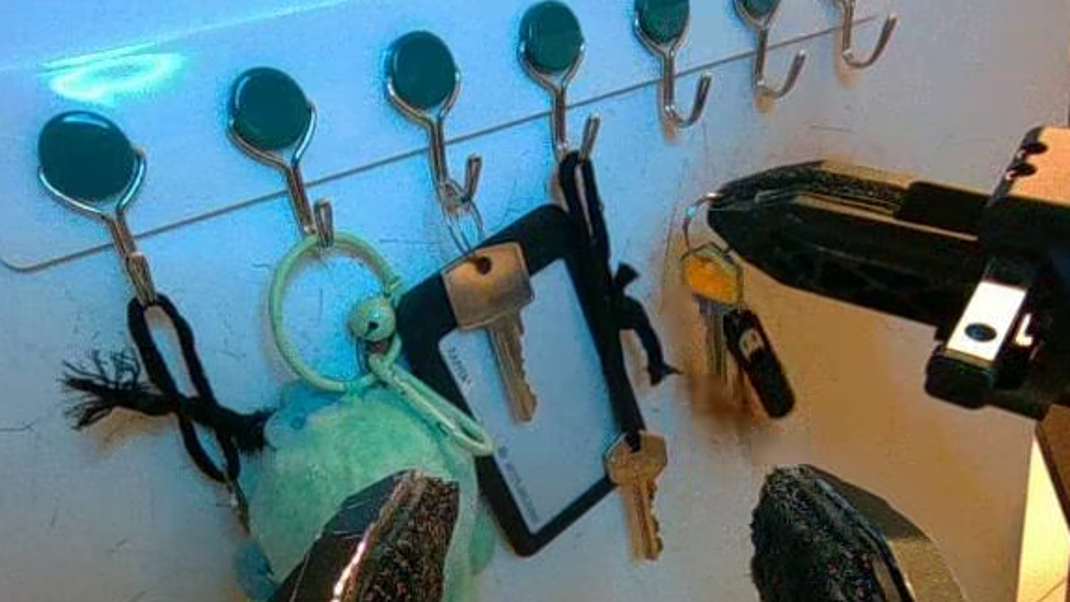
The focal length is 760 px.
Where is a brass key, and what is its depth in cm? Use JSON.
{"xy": [489, 287], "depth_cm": 22.0}
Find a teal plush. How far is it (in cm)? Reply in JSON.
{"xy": [332, 442], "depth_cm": 19.2}
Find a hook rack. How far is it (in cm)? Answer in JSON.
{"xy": [664, 2], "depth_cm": 23.6}
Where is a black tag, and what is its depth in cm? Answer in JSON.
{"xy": [746, 338], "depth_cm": 28.0}
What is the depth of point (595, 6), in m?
0.228
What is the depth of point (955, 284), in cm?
18.9
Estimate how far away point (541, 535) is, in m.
0.262
